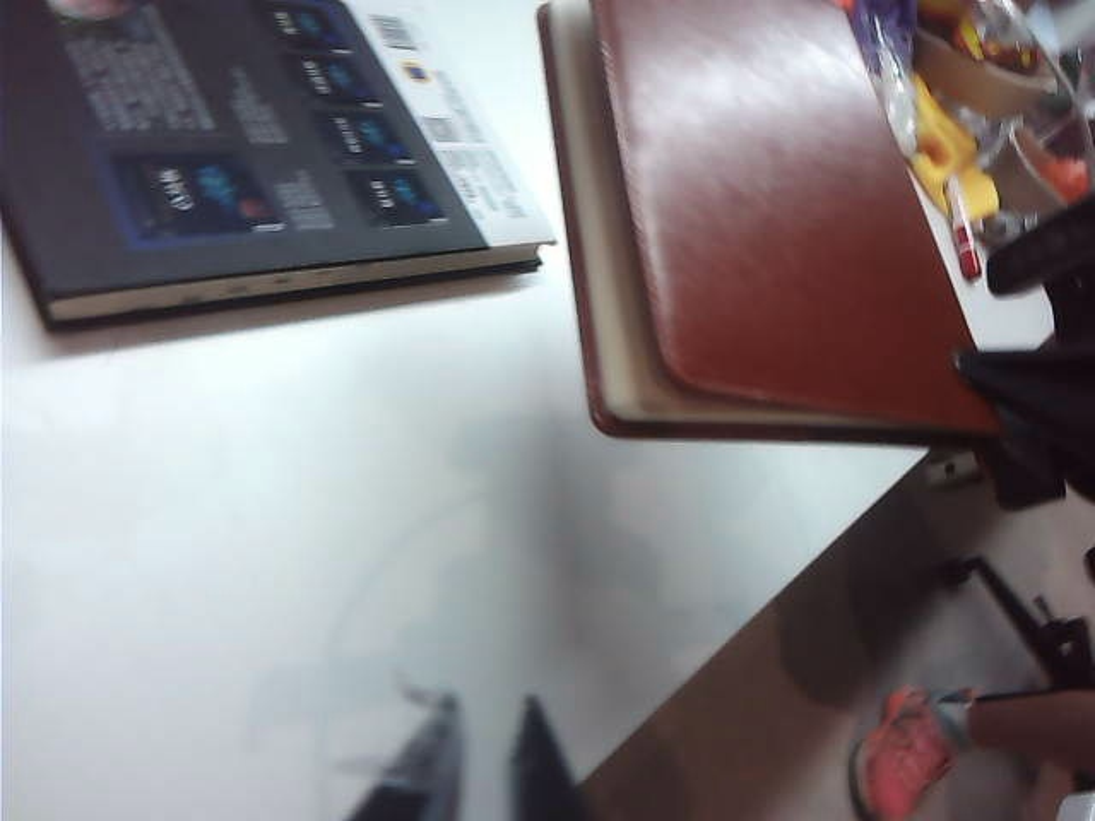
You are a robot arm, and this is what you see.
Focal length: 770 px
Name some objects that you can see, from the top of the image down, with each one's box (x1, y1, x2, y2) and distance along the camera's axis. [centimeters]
- dark hardcover book: [0, 0, 551, 323]; 31.3 cm
- yellow plastic object: [955, 15, 986, 62]; 82.6 cm
- yellow plastic object: [910, 75, 999, 219]; 80.9 cm
- pink sneaker: [850, 688, 955, 821]; 134.2 cm

